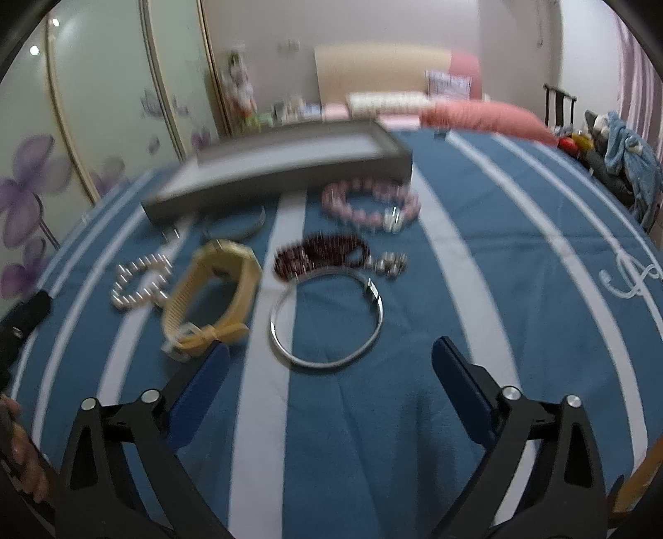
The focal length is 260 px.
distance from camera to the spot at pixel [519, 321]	13 centimeters
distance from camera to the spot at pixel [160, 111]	106 centimeters
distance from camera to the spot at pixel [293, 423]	11 centimeters
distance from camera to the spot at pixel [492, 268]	16 centimeters
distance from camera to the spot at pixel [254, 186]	25 centimeters
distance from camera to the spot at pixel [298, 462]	9 centimeters
